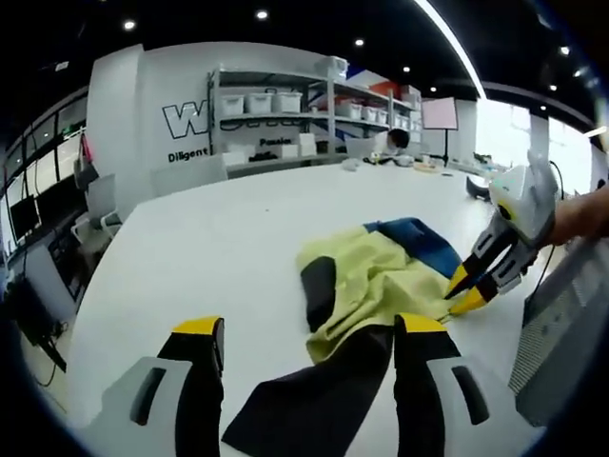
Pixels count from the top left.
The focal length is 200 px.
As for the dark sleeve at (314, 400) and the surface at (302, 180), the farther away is the surface at (302, 180).
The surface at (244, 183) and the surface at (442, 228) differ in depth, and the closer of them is the surface at (442, 228).
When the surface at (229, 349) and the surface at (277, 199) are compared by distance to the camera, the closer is the surface at (229, 349).
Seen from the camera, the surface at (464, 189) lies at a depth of 77.1 centimetres.
